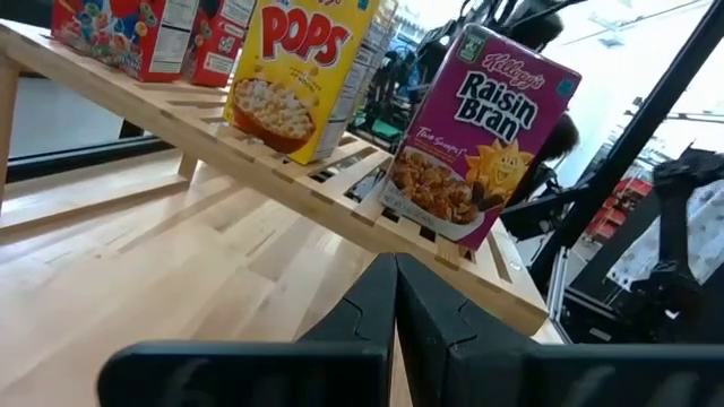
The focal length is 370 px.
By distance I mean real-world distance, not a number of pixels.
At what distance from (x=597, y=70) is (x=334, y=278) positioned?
15.732ft

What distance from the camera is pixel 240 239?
0.460m

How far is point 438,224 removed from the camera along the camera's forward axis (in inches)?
9.57

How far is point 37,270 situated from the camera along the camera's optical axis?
0.954 ft

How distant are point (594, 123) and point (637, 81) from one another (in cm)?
56.7

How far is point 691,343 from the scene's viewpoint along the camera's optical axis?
70.5 centimetres

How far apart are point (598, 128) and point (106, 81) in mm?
4880

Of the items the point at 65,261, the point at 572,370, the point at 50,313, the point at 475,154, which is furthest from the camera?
the point at 65,261

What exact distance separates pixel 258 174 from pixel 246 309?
181 mm

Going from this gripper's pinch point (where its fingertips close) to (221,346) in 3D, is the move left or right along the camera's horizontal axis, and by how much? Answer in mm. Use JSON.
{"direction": "left", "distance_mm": 24}

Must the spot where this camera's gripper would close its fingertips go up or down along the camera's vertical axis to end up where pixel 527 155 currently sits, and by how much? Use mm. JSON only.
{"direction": "up", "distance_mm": 50}

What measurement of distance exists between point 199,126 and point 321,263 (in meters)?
0.297

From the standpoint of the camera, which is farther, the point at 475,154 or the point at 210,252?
the point at 210,252

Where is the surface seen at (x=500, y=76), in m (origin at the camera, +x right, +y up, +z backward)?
(0.079, 0.075, -0.211)

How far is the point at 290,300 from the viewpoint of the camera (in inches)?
15.55

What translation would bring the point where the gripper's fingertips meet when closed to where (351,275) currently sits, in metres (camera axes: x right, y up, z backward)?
(-0.028, -0.075, -0.393)

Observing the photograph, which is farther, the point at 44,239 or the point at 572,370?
the point at 44,239

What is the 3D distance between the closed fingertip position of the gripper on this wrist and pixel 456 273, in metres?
0.114

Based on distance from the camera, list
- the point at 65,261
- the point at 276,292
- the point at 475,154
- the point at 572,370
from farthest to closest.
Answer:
the point at 276,292 → the point at 65,261 → the point at 475,154 → the point at 572,370

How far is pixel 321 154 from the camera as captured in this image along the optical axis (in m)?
0.265

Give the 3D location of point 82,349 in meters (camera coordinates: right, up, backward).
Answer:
(-0.195, -0.099, -0.250)

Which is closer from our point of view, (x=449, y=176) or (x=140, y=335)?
(x=449, y=176)

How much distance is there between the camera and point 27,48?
235mm

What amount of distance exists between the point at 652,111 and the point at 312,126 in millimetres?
702

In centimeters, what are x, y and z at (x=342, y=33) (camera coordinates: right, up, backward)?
(-1.3, 10.5, -22.0)

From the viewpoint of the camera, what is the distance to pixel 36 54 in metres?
0.235

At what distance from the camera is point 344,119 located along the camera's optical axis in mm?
269
